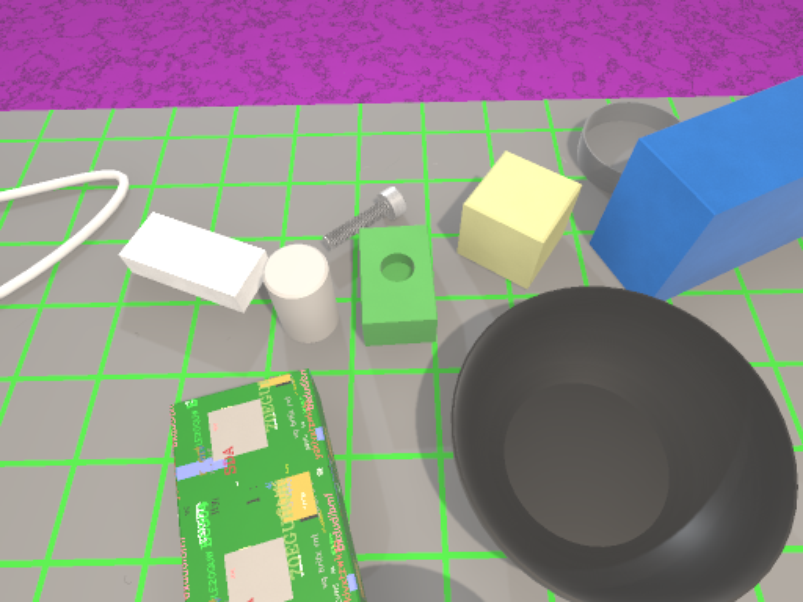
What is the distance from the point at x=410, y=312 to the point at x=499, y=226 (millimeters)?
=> 67
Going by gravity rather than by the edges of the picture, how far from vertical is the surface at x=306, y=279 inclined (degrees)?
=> 89
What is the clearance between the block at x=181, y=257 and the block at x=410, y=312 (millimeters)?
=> 55
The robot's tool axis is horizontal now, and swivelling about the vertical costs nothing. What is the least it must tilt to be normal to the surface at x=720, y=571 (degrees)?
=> 23
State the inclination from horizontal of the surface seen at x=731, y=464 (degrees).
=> 55
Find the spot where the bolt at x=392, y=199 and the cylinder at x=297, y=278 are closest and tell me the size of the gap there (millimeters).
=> 28
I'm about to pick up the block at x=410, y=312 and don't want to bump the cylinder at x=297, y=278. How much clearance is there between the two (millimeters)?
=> 14
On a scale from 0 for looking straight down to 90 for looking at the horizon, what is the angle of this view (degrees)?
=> 30
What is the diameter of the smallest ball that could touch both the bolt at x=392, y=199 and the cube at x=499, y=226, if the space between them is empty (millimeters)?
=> 41
